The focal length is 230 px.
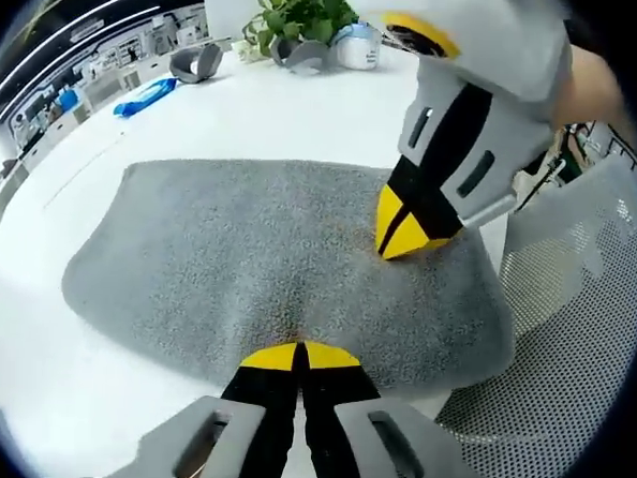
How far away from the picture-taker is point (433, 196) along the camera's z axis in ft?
0.355

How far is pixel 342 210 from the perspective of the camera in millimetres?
166

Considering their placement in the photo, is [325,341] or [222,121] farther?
[222,121]

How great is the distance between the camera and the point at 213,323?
0.119m

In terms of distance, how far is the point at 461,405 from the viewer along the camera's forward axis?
0.316 feet

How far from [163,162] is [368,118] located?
275 mm

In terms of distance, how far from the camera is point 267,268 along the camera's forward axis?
140 millimetres

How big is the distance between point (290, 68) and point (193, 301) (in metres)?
0.533

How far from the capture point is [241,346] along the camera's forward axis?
0.371 ft

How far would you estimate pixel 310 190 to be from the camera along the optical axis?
0.569 feet

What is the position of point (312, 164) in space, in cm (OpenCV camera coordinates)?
(-0.5, -6.4, 18.9)

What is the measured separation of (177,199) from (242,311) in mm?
115

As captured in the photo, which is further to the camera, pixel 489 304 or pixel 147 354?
pixel 489 304

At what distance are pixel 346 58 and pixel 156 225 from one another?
58.4 cm

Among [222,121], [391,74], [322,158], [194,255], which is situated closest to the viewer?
[194,255]

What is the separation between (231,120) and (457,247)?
1.033 ft

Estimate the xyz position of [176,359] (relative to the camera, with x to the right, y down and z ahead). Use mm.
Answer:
(-86, 74, 104)

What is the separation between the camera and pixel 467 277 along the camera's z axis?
142mm

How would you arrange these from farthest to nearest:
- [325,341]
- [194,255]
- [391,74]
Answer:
[391,74] > [194,255] > [325,341]

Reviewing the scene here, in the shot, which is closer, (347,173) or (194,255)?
(194,255)

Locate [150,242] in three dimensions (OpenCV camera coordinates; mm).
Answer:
(-133, 3, 144)

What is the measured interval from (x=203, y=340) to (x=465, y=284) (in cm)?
18.0

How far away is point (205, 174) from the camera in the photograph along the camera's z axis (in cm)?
17.9
